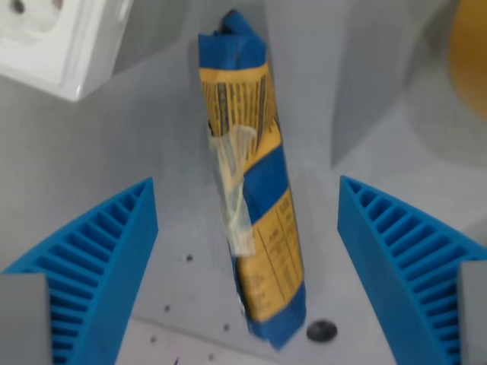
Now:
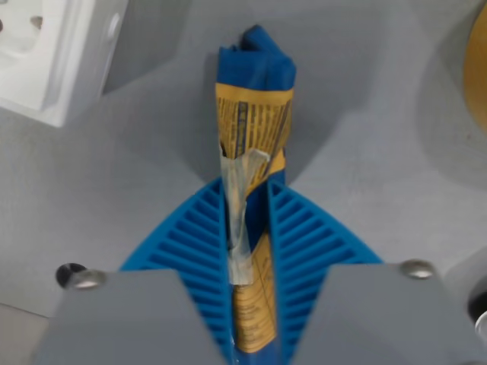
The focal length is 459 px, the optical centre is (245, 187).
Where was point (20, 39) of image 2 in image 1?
[40, 20]
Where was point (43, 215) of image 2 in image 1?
[56, 190]
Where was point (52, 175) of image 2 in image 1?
[65, 152]
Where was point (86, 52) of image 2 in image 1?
[100, 32]
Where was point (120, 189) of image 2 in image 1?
[128, 166]
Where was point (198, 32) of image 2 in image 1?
[202, 16]
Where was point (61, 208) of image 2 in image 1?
[73, 184]
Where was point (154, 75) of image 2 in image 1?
[160, 57]
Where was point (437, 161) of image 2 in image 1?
[424, 139]
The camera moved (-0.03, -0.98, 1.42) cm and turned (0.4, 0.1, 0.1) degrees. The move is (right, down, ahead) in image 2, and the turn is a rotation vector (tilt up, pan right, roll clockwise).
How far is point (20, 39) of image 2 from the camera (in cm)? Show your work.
Match in image 1: (40, 20)
Lens distortion: small
With the camera's turn undone = (40, 20) rotated by (-0.4, -0.1, -0.1) degrees = (39, 24)
Parallax in x = 39 - 20 = 19 px
Pixels from centre = 39 - 245 = -206 px
Depth = (focal length · move right - pixels from centre · move ahead) / parallax = (459 · (-0.03) - (-206) · 1.42) / 19 = (-13.77 - (-292.52)) / 19 = 278.75 / 19 = 14.7 cm
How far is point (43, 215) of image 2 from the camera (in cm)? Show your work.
Match in image 1: (56, 190)
Lens distortion: small
With the camera's turn undone = (56, 190) rotated by (-0.4, -0.1, -0.1) degrees = (55, 194)
Parallax in y = 194 - 215 = -21 px
Pixels from centre = 194 - 187 = 7 px
Depth = (focal length · move down - pixels from centre · move ahead) / parallax = (459 · (-0.98) - 7 · 1.42) / (-21) = (-449.82 - 9.94) / (-21) = -459.76 / (-21) = 21.9 cm
